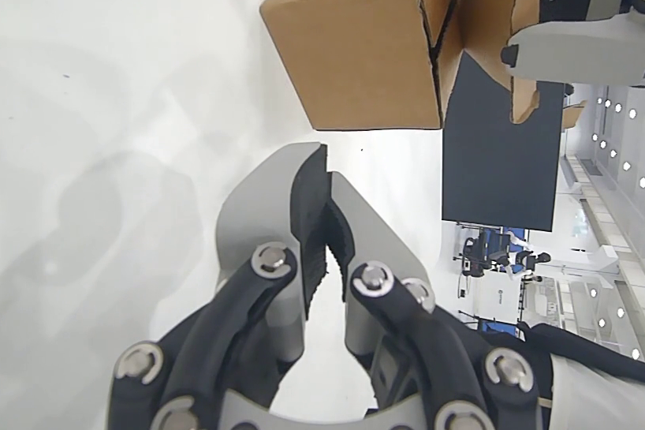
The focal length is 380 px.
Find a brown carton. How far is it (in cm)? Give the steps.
Pixel: (371, 25)
Edges: (267, 25), (537, 20)
Size in the image = sqrt((537 - 267)^2 + (25 - 20)^2) = 270 px
Actual size ≈ 12.7 cm
Depth = focal length * actual size / size in the image = 380 * 12.7 / 270 = 17.9 cm
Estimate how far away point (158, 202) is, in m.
0.144
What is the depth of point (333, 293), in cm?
28.5
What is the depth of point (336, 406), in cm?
29.4
